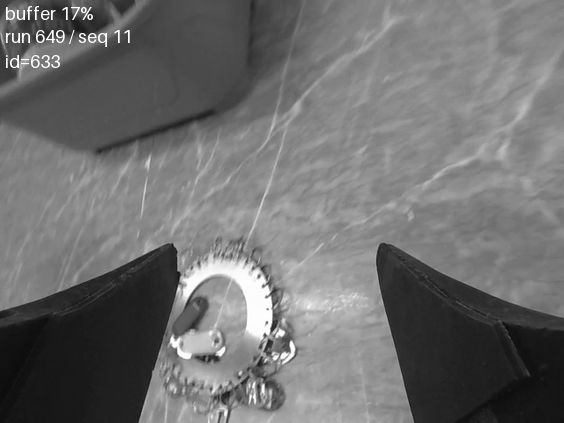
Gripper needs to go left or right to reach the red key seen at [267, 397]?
left
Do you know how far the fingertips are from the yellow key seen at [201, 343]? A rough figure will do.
~239 millimetres
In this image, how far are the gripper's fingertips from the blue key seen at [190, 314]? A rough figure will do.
~249 millimetres
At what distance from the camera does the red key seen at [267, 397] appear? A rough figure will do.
~300 millimetres
